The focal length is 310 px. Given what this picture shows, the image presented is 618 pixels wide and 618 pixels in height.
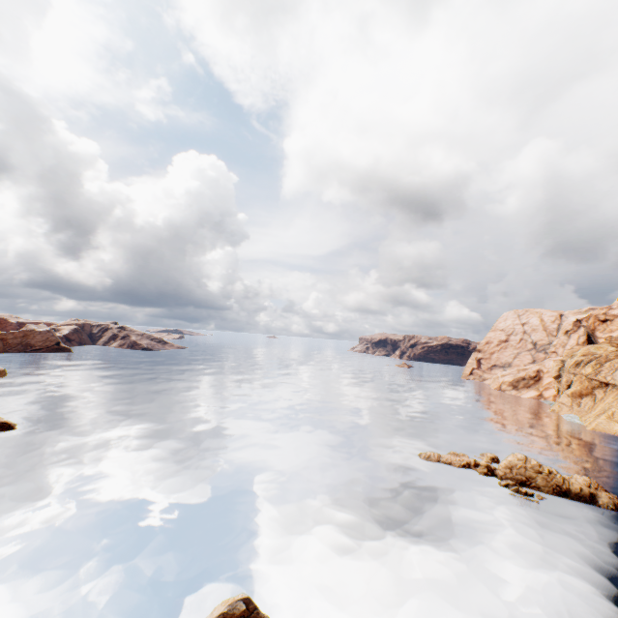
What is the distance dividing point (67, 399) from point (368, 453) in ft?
152

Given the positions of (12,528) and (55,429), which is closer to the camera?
(12,528)

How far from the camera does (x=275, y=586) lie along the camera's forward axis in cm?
1633

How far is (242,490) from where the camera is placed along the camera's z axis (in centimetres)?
2557

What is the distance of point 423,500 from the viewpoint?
85.9ft

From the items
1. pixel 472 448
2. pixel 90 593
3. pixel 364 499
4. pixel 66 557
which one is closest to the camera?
pixel 90 593

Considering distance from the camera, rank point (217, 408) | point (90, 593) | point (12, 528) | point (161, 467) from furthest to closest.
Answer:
point (217, 408) → point (161, 467) → point (12, 528) → point (90, 593)

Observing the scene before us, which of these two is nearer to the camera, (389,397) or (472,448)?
(472,448)

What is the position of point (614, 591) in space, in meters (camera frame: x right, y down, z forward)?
(17.64, 16.38, 17.72)

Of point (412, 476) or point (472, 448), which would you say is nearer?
point (412, 476)

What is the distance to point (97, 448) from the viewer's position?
31668mm

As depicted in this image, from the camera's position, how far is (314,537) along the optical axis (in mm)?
20495

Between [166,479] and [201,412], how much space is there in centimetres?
2078

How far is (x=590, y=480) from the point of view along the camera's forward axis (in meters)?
29.4

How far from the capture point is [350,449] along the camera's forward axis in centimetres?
3654

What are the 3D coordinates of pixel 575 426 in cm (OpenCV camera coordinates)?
(4805, 2133, 5546)

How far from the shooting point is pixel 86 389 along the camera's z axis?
183 feet

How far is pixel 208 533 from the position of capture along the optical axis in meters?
20.1

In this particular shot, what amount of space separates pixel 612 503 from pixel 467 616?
22.0 metres

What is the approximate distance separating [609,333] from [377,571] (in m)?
92.8

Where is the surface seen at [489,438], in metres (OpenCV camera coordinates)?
(26.07, 18.89, 44.42)

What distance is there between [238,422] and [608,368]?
72.9m

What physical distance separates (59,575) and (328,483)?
62.5 ft
